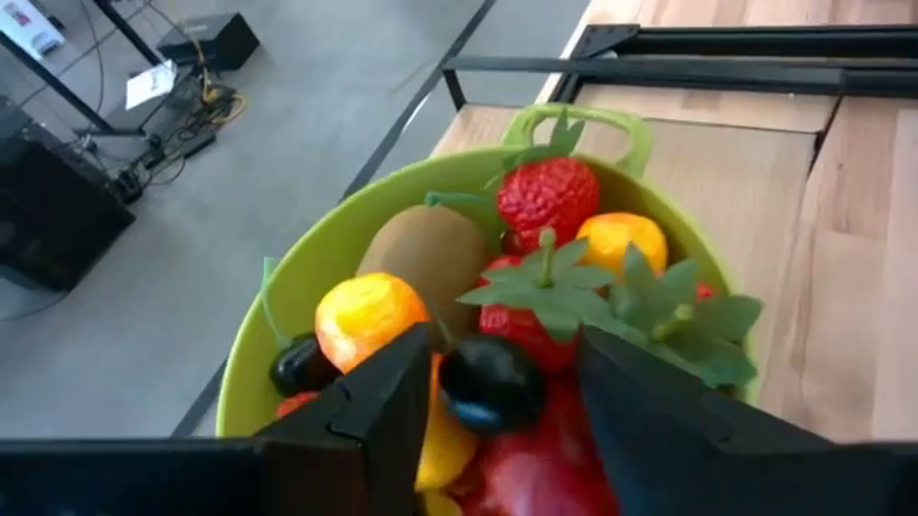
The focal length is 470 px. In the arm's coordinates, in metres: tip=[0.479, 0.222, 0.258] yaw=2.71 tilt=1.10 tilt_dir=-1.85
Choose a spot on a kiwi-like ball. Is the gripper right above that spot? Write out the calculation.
Kiwi-like ball: pixel (423, 258)
Going straight down, the gripper lands at: (506, 343)
Error right in the picture ≈ -0.026 m
Error up in the picture ≈ 0.043 m
Picture right, in the arm's axes = (cos(yaw), sin(yaw)) = (cos(2.71), sin(2.71)) = (-0.908, 0.418)
Picture up, in the arm's axes = (-sin(yaw), cos(yaw)) = (-0.418, -0.908)
Move = error right × picture right + error up × picture up = -0.026 × (-0.908, 0.418) + 0.043 × (-0.418, -0.908) = (0.006, -0.050) m
Target = tip + move = (0.479, 0.222) + (0.006, -0.050) = (0.485, 0.172) m
Length of the move = √(0.006² + (-0.050)²) = 0.050 m
Lined up (within 0.02 m)? 0.050 ≥ 0.02, so no
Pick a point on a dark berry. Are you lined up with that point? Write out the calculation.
Dark berry: pixel (491, 384)
Going straight down, the gripper lands at: (506, 343)
Error right in the picture ≈ -0.003 m
Error up in the picture ≈ -0.013 m
Picture right, in the arm's axes = (cos(yaw), sin(yaw)) = (cos(2.71), sin(2.71)) = (-0.908, 0.418)
Picture up, in the arm's axes = (-sin(yaw), cos(yaw)) = (-0.418, -0.908)
Move = error right × picture right + error up × picture up = -0.003 × (-0.908, 0.418) + (-0.013) × (-0.418, -0.908) = (0.008, 0.011) m
Target = tip + move = (0.479, 0.222) + (0.008, 0.011) = (0.487, 0.233) m
Length of the move = √(0.008² + 0.011²) = 0.014 m
Lined up (within 0.02 m)? 0.014 < 0.02, so yes
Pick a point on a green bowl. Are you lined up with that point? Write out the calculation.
Green bowl: pixel (294, 301)
Going straight down, the gripper lands at: (506, 343)
Error right in the picture ≈ -0.078 m
Error up in the picture ≈ 0.041 m
Picture right, in the arm's axes = (cos(yaw), sin(yaw)) = (cos(2.71), sin(2.71)) = (-0.908, 0.418)
Picture up, in the arm's axes = (-sin(yaw), cos(yaw)) = (-0.418, -0.908)
Move = error right × picture right + error up × picture up = -0.078 × (-0.908, 0.418) + 0.041 × (-0.418, -0.908) = (0.054, -0.070) m
Target = tip + move = (0.479, 0.222) + (0.054, -0.070) = (0.533, 0.152) m
Length of the move = √(0.054² + (-0.070)²) = 0.088 m
Lined up (within 0.02 m)? 0.088 ≥ 0.02, so no
